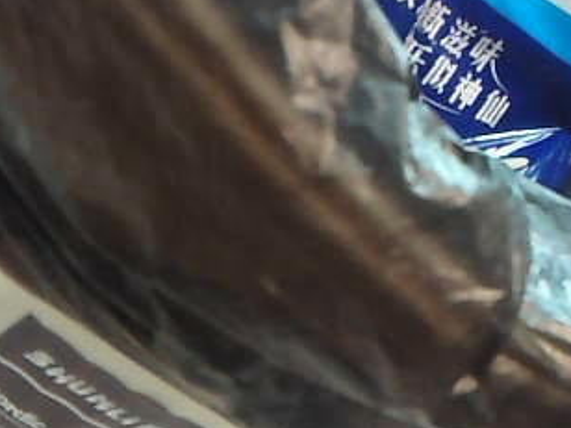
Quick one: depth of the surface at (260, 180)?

3.8 inches

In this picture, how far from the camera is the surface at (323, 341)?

4.1 inches

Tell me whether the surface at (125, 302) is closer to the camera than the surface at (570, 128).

yep

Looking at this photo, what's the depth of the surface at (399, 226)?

4.0 inches

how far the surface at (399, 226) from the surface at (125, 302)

1.5 inches

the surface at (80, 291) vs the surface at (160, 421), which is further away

the surface at (160, 421)

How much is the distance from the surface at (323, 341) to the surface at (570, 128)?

5.9 inches

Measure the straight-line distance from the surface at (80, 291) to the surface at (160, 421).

1.8 inches

